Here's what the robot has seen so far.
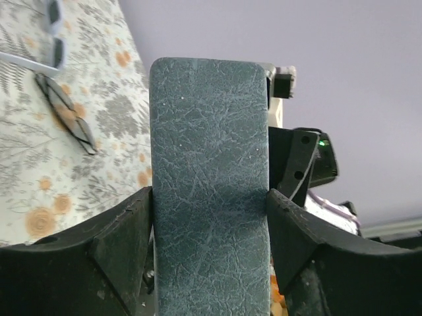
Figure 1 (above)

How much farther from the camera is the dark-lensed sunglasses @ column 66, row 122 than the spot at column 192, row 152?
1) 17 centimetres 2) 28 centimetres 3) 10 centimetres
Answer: 2
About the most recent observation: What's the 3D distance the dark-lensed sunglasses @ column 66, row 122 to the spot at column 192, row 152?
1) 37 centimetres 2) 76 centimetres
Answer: 1
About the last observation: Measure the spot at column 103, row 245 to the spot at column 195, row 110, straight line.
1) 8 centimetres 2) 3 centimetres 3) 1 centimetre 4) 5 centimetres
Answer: 1
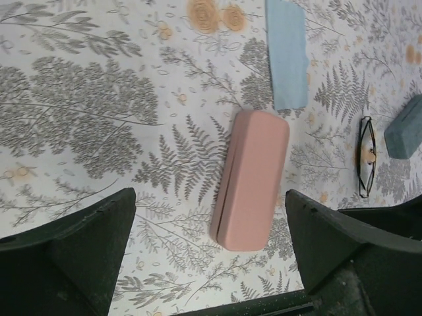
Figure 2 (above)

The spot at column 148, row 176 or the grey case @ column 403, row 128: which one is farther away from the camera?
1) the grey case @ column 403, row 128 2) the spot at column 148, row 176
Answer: 1
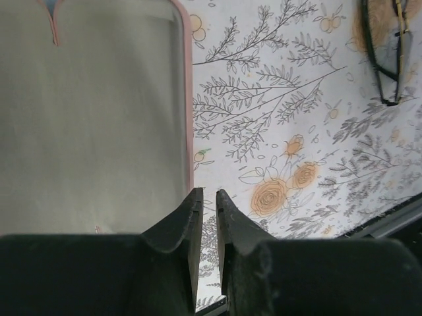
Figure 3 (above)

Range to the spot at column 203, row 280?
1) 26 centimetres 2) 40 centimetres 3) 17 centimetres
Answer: 1
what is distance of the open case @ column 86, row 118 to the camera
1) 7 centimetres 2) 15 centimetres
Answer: 2
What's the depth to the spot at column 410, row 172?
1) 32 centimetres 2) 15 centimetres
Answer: 1
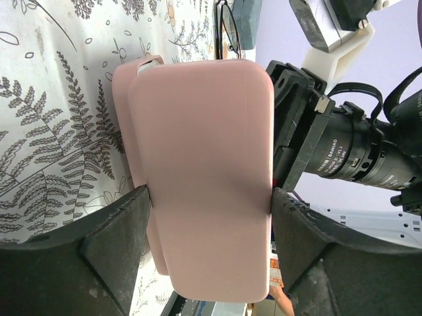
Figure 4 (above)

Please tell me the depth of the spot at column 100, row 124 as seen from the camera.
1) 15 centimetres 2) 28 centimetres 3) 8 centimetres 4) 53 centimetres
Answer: 1
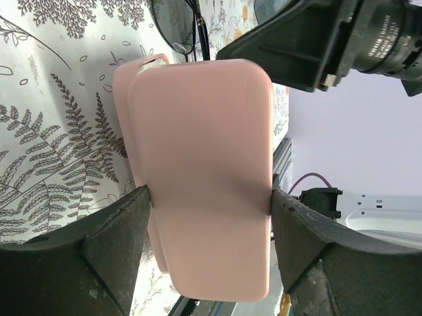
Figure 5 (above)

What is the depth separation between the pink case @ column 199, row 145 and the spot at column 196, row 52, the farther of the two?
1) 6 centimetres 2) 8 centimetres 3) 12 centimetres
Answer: 3
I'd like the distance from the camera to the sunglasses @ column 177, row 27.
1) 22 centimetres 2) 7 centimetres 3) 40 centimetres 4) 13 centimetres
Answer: 1
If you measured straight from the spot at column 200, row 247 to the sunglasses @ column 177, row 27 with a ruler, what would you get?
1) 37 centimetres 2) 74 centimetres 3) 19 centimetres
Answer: 3
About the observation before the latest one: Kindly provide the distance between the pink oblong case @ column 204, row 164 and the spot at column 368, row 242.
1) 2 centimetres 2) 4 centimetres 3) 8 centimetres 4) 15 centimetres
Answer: 3
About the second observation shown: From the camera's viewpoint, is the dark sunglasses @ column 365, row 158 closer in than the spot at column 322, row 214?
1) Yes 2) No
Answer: 2
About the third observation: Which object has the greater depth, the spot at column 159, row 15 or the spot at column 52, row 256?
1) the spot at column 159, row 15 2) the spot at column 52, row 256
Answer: 1
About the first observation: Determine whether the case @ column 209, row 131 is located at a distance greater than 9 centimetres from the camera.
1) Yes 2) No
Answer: 1
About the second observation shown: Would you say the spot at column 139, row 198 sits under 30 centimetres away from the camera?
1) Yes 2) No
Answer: 1
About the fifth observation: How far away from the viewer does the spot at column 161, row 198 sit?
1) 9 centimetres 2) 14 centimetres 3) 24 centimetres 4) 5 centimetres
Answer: 2
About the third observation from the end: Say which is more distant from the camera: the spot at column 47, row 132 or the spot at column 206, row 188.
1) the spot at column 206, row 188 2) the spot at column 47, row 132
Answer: 1
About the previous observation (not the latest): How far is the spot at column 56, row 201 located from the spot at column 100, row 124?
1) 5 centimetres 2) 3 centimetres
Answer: 1
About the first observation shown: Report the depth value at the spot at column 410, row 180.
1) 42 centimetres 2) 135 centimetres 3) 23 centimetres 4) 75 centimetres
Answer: 4
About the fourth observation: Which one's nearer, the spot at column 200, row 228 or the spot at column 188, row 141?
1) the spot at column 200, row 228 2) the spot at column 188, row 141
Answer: 2
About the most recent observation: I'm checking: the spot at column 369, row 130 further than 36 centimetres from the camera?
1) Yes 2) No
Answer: 1
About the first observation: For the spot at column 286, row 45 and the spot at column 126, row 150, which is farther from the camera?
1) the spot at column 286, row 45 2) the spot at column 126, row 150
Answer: 1
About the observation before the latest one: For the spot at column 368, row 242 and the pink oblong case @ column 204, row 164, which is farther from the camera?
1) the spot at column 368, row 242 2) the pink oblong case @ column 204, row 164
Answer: 2
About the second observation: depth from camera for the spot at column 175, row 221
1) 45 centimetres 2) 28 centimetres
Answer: 2
